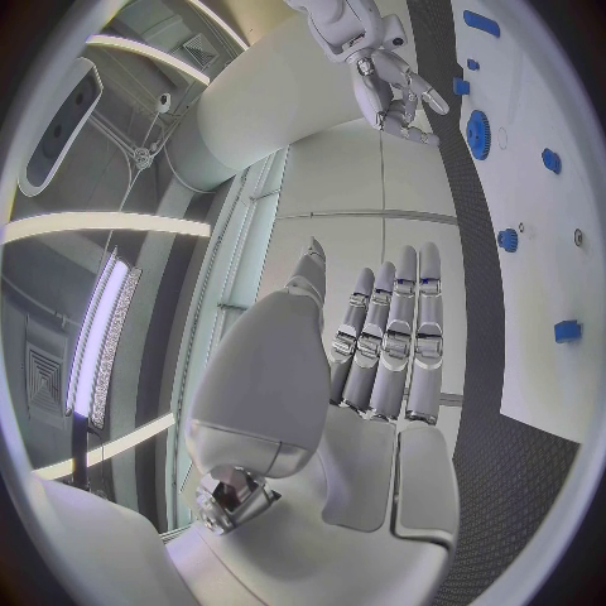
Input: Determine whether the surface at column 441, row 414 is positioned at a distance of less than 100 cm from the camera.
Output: yes
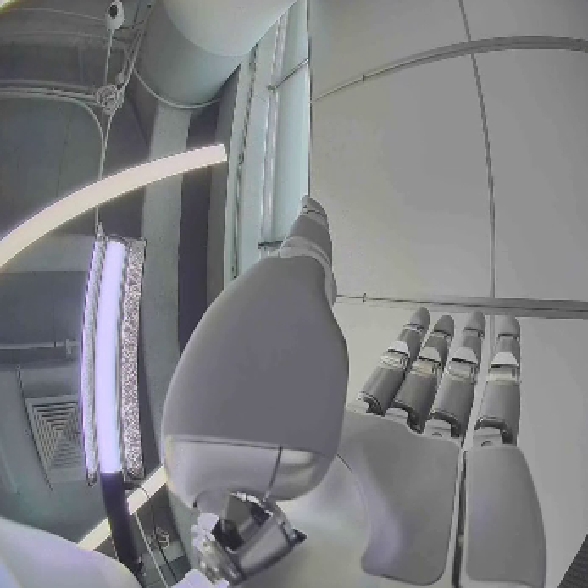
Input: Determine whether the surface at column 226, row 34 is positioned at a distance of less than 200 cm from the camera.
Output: yes
